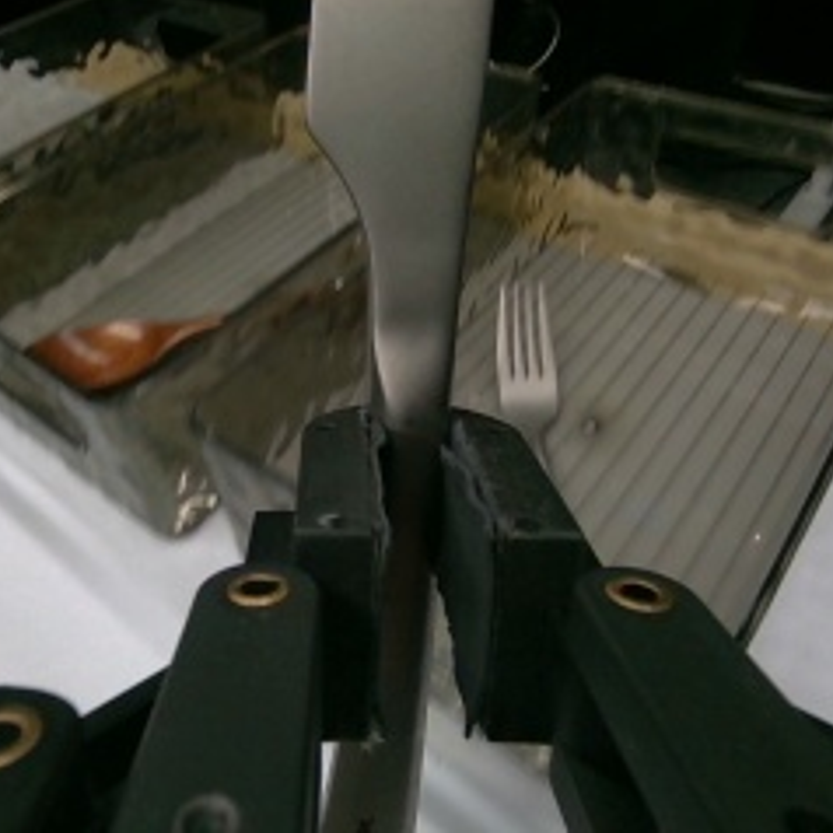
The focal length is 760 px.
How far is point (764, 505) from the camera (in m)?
0.266
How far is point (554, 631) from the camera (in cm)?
7.3
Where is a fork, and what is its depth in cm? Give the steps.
Position in the image: (526, 365)
Endpoints: (498, 378), (554, 378)
Span in pixels = 554 - 498 = 56 px
Physical span ~ 2.2 cm
Depth = focal length * physical span / span in pixels = 760 * 2.2 / 56 = 29.9 cm
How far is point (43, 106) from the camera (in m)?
0.516
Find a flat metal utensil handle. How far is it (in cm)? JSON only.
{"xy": [400, 204], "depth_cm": 8.7}
